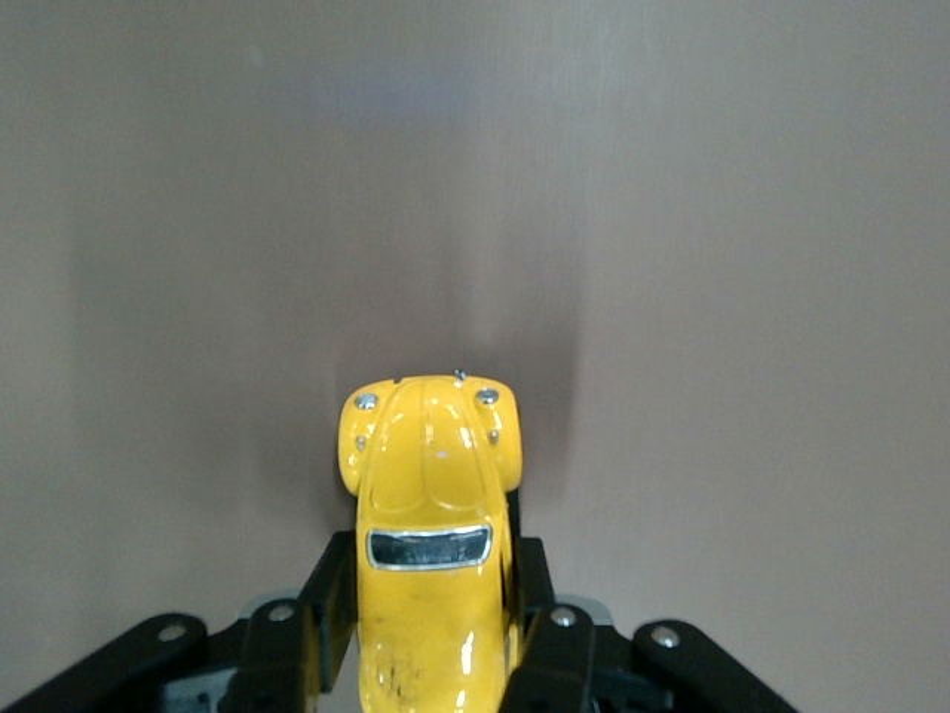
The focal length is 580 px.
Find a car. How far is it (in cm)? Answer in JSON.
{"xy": [428, 551], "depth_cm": 13.0}
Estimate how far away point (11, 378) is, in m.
0.156
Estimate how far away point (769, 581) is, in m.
0.175
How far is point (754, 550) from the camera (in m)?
0.174
